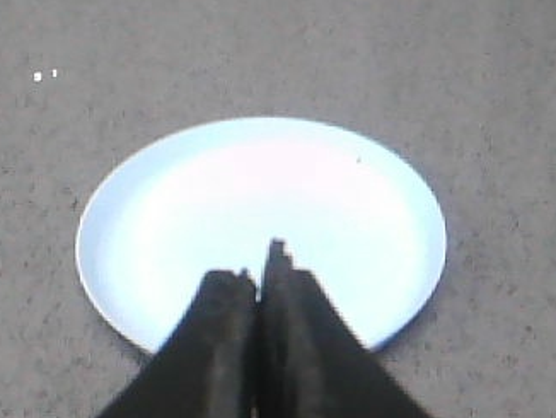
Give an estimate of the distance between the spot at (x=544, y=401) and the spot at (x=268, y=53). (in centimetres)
31.4 centimetres
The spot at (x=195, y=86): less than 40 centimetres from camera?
No
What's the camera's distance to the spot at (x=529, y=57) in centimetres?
57.2 centimetres
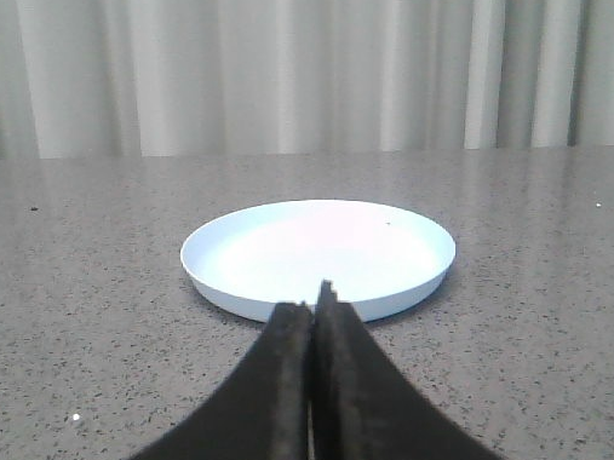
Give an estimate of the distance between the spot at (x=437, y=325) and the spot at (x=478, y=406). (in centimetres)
7.3 centimetres
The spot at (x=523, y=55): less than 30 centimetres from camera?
No
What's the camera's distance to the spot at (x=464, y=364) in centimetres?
30.2 centimetres
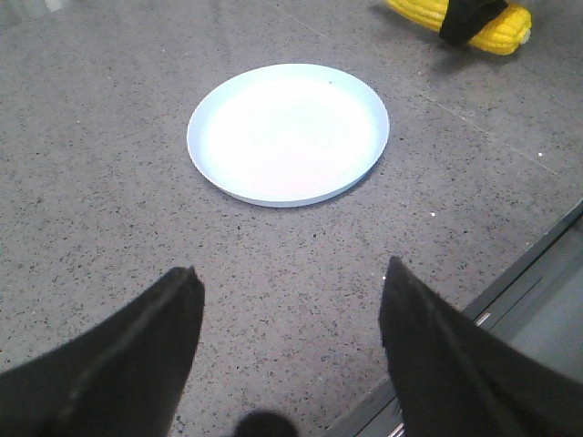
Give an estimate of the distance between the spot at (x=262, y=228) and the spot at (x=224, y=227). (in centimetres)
3.1 centimetres
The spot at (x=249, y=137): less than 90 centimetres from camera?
Yes
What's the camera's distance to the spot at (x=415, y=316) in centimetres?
9.8 centimetres
